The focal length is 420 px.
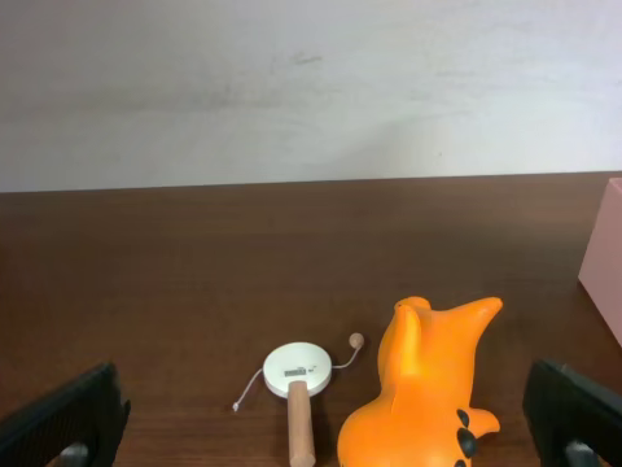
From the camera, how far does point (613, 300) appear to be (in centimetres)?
31.9

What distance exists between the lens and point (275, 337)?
350 mm

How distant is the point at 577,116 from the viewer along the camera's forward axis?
0.556 meters

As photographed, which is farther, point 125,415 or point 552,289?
point 552,289

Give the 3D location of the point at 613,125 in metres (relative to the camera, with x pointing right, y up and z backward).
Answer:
(0.418, 0.150, -0.559)

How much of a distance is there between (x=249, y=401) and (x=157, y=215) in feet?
1.121

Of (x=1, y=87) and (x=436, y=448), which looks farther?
(x=1, y=87)

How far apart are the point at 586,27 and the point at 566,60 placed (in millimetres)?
40

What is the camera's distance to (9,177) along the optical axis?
661 millimetres

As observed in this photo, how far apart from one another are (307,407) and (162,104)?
0.474m

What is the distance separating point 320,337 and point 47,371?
21.7cm

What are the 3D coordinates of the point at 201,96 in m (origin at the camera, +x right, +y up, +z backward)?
(-0.149, 0.187, -0.580)

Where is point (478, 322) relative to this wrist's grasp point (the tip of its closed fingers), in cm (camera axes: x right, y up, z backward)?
(10.6, -2.4, -17.3)

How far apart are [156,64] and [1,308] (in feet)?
1.129

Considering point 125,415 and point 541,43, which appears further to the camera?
point 541,43

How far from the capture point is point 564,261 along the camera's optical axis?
41.1cm

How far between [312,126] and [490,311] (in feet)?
1.285

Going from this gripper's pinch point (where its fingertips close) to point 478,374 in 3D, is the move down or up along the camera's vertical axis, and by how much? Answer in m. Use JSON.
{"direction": "down", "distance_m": 0.068}

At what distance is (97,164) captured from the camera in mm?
639

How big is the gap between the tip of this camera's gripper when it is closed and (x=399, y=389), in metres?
0.145

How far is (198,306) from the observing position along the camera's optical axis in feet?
1.293

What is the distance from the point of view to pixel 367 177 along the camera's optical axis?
2.035ft

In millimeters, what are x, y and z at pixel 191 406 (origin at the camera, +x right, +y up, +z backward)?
(-84, -121, -297)

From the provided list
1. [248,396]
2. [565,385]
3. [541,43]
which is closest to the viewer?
[565,385]

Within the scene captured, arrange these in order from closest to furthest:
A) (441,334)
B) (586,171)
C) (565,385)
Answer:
(565,385)
(441,334)
(586,171)

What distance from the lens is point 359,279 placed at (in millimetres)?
411

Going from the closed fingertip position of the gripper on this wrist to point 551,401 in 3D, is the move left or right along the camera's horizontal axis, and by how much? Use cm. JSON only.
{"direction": "right", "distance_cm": 4.6}
